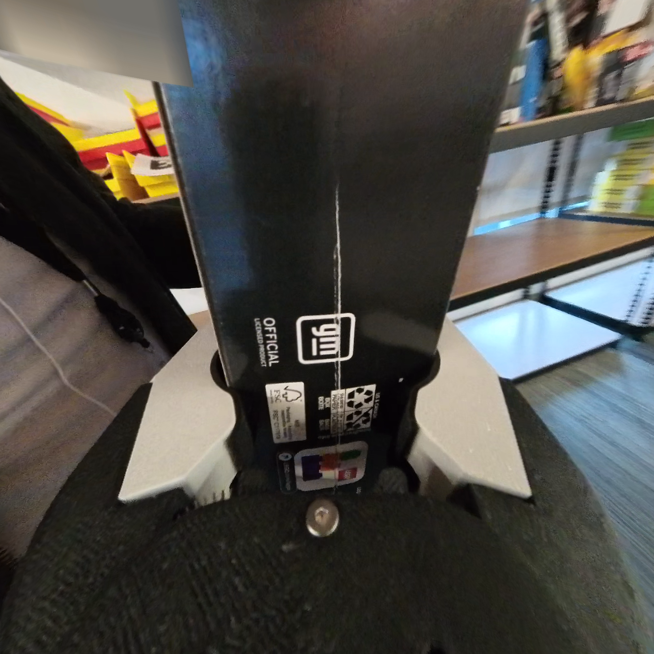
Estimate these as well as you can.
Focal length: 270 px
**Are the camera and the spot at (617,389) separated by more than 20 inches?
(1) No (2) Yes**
(2) Yes

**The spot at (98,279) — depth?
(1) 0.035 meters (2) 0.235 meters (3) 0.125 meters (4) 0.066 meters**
(2) 0.235 meters

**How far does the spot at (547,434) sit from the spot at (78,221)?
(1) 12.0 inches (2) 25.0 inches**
(1) 12.0 inches

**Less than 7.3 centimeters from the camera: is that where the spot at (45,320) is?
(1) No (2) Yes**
(1) No

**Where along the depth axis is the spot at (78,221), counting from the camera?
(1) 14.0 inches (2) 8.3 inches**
(2) 8.3 inches

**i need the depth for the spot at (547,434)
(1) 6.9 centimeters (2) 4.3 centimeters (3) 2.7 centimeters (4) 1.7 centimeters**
(1) 6.9 centimeters

